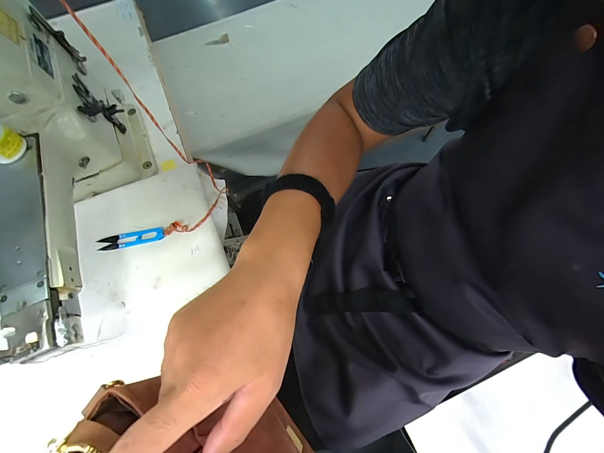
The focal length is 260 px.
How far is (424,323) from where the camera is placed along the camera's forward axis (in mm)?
393

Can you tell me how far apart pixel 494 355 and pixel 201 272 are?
47.2cm

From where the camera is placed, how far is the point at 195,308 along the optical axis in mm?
187

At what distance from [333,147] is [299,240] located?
0.12 m

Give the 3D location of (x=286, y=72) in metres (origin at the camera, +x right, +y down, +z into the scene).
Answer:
(-0.055, -0.555, 0.939)

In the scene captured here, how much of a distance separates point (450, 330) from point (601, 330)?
217mm

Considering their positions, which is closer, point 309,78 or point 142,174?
point 142,174

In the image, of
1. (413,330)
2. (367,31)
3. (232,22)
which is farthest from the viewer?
(367,31)

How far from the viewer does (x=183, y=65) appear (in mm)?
769

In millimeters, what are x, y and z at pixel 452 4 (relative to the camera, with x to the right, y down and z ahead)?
(123, -181, 213)

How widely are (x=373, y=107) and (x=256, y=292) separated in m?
0.23

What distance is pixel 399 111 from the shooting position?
0.27 metres

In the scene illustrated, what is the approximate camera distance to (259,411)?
0.578 feet

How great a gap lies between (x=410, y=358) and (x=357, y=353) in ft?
0.28

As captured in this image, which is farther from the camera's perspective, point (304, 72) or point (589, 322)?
point (304, 72)

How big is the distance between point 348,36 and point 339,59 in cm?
8.2

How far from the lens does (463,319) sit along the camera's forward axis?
367 mm

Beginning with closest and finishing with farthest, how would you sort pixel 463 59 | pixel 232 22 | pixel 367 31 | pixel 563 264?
pixel 563 264, pixel 463 59, pixel 232 22, pixel 367 31

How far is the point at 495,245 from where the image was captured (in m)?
0.25

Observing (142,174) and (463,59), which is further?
(142,174)

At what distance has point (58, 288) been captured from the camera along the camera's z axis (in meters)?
0.25

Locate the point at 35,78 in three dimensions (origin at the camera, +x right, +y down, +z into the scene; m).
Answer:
(-0.286, -0.159, 0.280)

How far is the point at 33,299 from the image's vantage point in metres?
0.24
